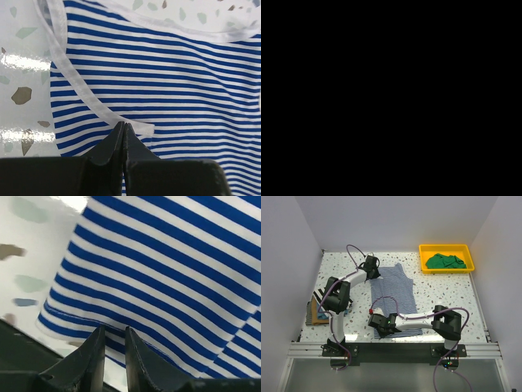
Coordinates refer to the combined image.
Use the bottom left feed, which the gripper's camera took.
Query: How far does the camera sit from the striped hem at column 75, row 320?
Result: 15.2cm or so.
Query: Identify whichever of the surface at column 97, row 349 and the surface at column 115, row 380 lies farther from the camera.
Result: The surface at column 115, row 380, by depth.
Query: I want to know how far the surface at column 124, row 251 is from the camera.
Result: Estimated at 13.2cm.
